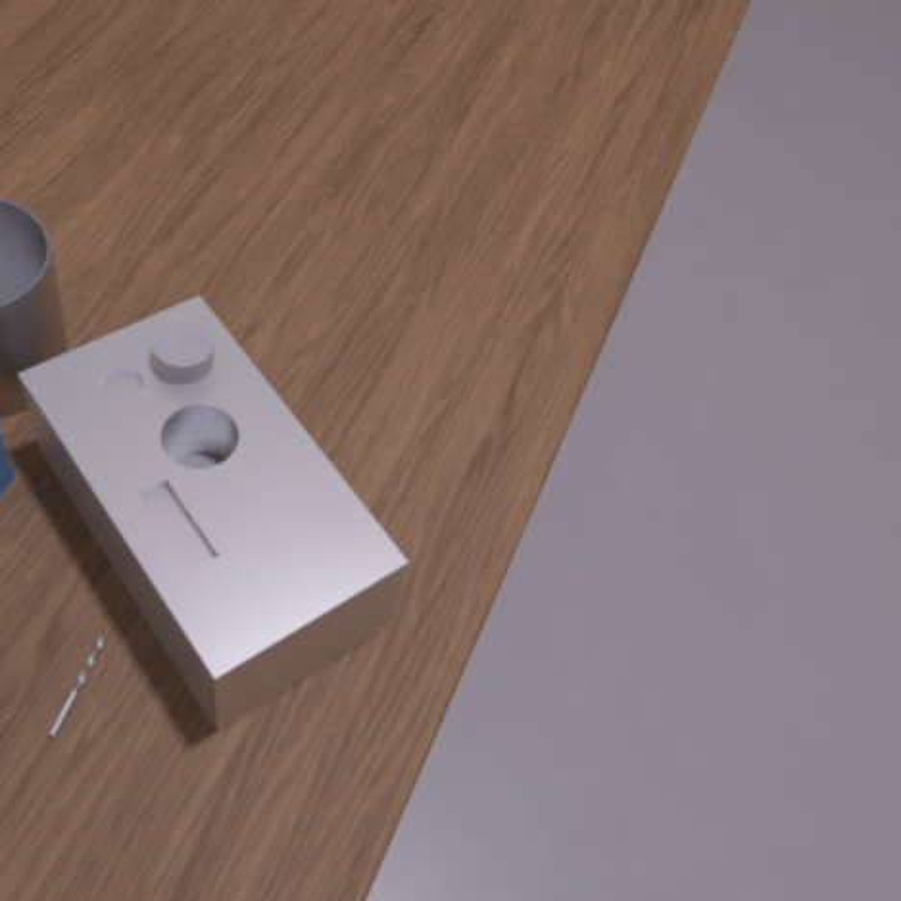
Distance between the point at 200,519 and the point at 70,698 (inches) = 4.3 inches
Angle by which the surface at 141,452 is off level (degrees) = 0°
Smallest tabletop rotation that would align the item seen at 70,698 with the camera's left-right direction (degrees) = 74°
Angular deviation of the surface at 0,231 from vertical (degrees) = 1°
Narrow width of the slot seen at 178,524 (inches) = 0.6 inches
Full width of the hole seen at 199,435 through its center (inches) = 1.5 inches
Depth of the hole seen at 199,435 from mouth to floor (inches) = 1.7 inches
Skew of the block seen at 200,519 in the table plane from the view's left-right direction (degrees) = 52°
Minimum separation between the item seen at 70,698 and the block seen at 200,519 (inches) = 0.9 inches
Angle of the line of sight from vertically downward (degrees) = 35°
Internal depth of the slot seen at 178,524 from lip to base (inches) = 0.2 inches
